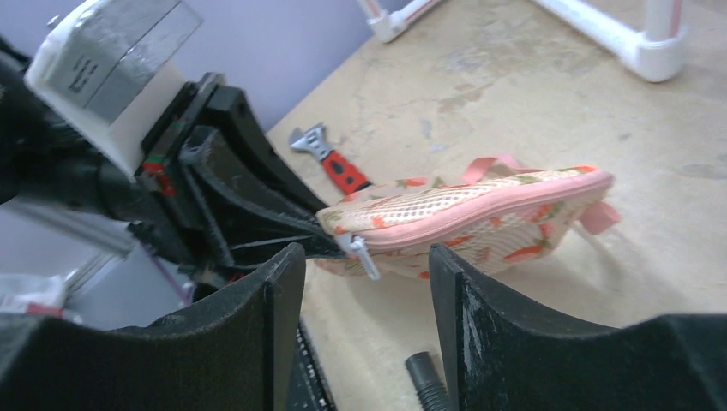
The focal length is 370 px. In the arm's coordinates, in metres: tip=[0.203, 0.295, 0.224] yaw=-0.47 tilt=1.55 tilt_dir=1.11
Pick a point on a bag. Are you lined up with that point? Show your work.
Bag: pixel (501, 211)
Spot straight below the gripper: (510, 368)
Gap right in the picture ≈ 0.050 m, ignoring height (the point only appears left of the landing spot because of the viewpoint)
Gap up in the picture ≈ 0.015 m
Picture right, in the arm's axes = (cos(yaw), sin(yaw)) = (cos(-0.47), sin(-0.47)) = (0.892, -0.453)
Picture up, in the arm's axes = (-sin(yaw), cos(yaw)) = (0.453, 0.892)
Move = gap right × picture right + gap up × picture up = 0.050 × (0.892, -0.453) + 0.015 × (0.453, 0.892) = (0.051, -0.009) m
Target = tip + move = (0.203, 0.295) + (0.051, -0.009) = (0.254, 0.286) m
Distance to move = √(0.051² + (-0.009)²) = 0.052 m
Lined up (within 0.02 m)? 0.052 ≥ 0.02, so no
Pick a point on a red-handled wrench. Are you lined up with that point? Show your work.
Red-handled wrench: pixel (349, 179)
Spot straight below the gripper: (510, 368)
Gap right in the picture ≈ -0.145 m
Gap up in the picture ≈ 0.247 m
Picture right, in the arm's axes = (cos(yaw), sin(yaw)) = (cos(-0.47), sin(-0.47)) = (0.892, -0.453)
Picture up, in the arm's axes = (-sin(yaw), cos(yaw)) = (0.453, 0.892)
Move = gap right × picture right + gap up × picture up = -0.145 × (0.892, -0.453) + 0.247 × (0.453, 0.892) = (-0.017, 0.286) m
Target = tip + move = (0.203, 0.295) + (-0.017, 0.286) = (0.186, 0.581) m
Distance to move = √((-0.017)² + 0.286²) = 0.287 m
Lined up (within 0.02 m)? 0.287 ≥ 0.02, so no
